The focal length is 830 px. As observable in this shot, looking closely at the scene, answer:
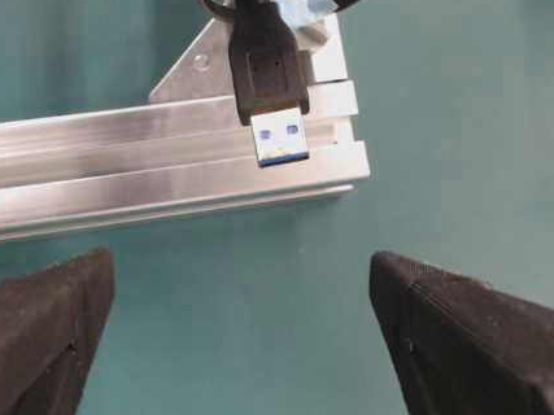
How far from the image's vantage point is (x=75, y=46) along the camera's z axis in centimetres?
26.1

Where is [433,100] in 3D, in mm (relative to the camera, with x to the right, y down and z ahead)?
(52, -36, 282)

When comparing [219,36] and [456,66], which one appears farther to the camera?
[456,66]

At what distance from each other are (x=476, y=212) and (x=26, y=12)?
16.0 cm

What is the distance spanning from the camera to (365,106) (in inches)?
10.92

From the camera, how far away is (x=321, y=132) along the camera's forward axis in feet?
0.814

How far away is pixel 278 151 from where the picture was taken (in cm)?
18.8

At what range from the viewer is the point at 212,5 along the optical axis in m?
0.221

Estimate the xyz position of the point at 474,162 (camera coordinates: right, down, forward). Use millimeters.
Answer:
(66, -15, 281)

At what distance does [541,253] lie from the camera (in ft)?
0.920

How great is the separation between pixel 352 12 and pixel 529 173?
81 mm

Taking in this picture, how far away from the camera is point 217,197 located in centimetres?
23.4

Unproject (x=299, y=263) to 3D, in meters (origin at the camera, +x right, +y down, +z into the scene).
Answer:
(0.007, 0.018, 0.264)

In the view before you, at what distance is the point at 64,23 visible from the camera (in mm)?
261

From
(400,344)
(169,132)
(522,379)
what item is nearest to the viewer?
(522,379)

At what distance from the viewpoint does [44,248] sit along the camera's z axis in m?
0.249

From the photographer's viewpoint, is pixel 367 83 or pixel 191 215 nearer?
pixel 191 215

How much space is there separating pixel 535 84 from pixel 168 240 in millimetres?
137

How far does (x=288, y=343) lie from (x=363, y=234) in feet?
0.141

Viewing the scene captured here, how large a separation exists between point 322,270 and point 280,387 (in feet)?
0.129

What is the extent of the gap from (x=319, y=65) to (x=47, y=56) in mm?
86

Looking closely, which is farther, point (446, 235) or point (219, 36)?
point (446, 235)

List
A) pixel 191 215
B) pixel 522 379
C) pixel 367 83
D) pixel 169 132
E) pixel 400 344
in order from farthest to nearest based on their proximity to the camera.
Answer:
pixel 367 83 > pixel 191 215 > pixel 169 132 > pixel 400 344 > pixel 522 379
